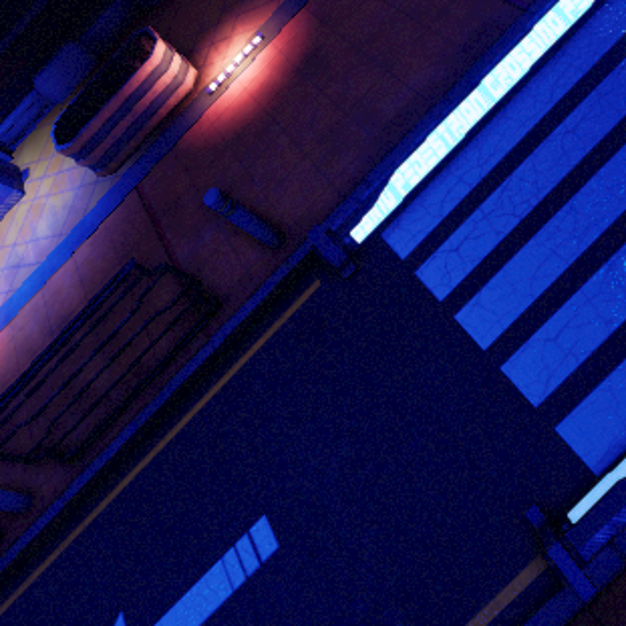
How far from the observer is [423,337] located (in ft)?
19.6

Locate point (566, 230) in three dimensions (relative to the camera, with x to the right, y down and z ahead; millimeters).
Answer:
(2266, -743, 5406)

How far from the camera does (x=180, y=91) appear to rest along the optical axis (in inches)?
386

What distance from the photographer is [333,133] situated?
755 cm

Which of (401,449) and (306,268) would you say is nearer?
(401,449)

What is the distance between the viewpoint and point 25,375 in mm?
7103

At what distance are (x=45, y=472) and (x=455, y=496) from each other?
5.40m

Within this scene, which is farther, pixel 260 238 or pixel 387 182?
pixel 260 238

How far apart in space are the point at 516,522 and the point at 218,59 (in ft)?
26.3

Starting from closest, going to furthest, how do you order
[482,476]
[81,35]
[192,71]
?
[482,476] → [192,71] → [81,35]

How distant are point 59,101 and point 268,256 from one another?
7694mm

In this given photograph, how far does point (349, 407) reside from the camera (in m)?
6.23

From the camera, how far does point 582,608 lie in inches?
166

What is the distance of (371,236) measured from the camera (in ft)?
22.3

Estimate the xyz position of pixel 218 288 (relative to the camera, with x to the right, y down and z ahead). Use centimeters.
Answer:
(-104, -33, 778)

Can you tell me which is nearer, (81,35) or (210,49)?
(210,49)

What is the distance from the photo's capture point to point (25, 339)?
1005 centimetres

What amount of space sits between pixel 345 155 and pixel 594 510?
4.59 metres

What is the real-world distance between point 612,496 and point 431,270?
267 centimetres

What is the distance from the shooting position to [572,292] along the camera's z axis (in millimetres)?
5180

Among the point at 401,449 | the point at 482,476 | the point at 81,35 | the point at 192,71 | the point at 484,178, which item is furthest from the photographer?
the point at 81,35

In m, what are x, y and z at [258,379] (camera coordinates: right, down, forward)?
(-0.52, 0.67, 7.11)

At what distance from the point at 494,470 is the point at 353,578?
1513 mm
